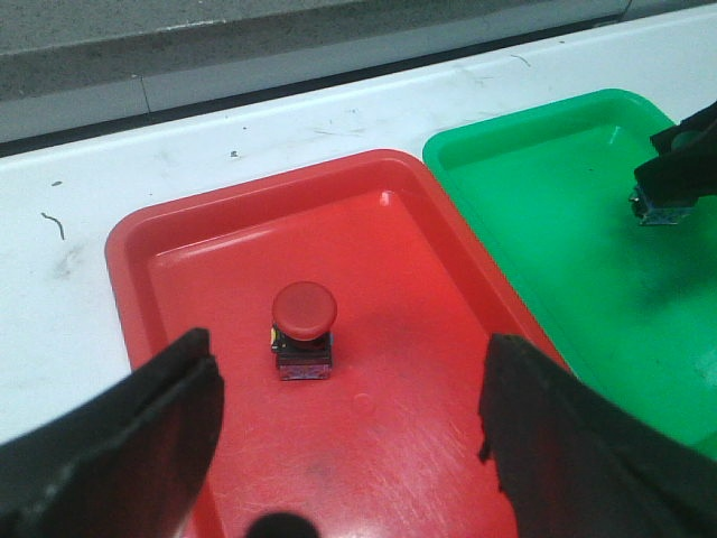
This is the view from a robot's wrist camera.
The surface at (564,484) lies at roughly 3.3 inches from the camera.
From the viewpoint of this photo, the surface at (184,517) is 3.8 inches away.
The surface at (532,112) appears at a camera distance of 20.8 inches.
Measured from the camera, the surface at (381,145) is 20.8 inches away.
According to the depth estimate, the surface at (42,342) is 14.9 inches from the camera.
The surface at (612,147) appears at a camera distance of 21.8 inches.
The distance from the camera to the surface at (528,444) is 3.7 inches.
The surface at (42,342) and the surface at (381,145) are 12.8 inches apart.
